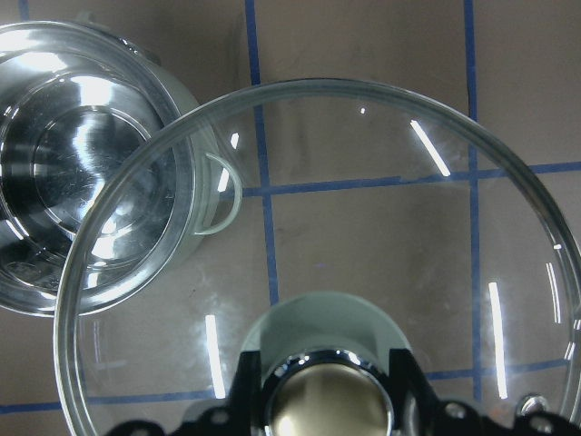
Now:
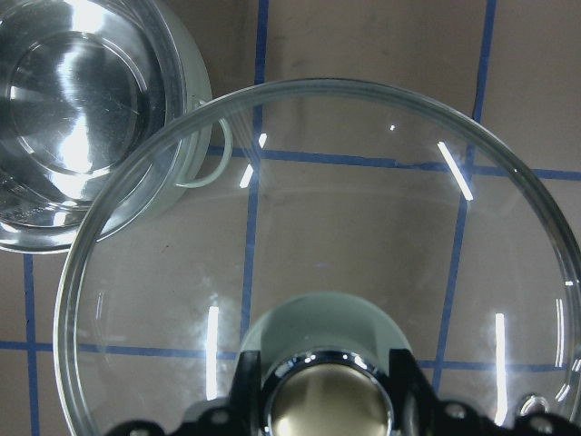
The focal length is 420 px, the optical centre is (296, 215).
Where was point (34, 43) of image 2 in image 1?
[50, 122]
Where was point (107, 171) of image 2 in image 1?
[130, 229]
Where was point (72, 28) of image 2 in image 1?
[81, 103]
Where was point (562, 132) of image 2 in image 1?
[560, 125]
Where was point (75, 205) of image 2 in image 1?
[105, 265]
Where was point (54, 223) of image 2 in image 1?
[88, 285]
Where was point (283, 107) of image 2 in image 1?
[285, 144]
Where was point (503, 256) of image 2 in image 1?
[523, 255]
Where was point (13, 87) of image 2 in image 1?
[35, 165]
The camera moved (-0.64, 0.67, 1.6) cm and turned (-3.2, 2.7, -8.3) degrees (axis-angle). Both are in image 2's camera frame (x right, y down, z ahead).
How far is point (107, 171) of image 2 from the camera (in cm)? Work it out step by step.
Match in image 1: (130, 229)
Lens distortion: small
With the camera's turn undone = (130, 229) rotated by (3.2, -2.7, 8.3) degrees = (108, 180)
Shift in y = 180 - 171 = 9 px, too small to triangulate
Depth by eye: about 40.9 cm
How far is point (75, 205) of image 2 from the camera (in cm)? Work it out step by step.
Match in image 1: (105, 265)
Lens distortion: small
With the camera's turn undone = (105, 265) rotated by (3.2, -2.7, 8.3) degrees = (78, 212)
Shift in y = 212 - 205 = 7 px, too small to triangulate
Depth by eye: about 39.6 cm
